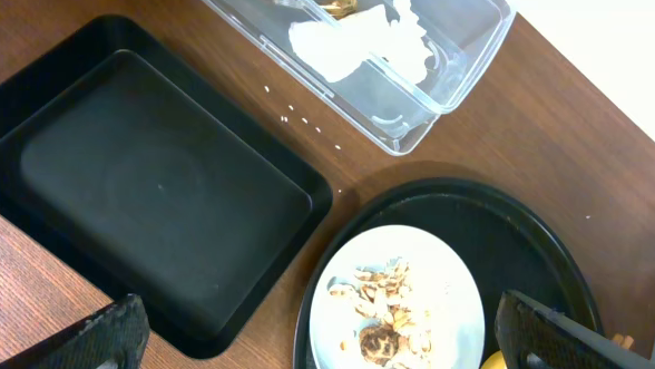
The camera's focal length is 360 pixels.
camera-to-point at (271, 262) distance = 34.5 cm
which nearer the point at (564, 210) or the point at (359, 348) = The point at (359, 348)
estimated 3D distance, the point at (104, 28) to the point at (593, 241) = 61.6 cm
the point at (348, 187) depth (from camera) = 39.0 cm
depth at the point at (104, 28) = 32.8 cm
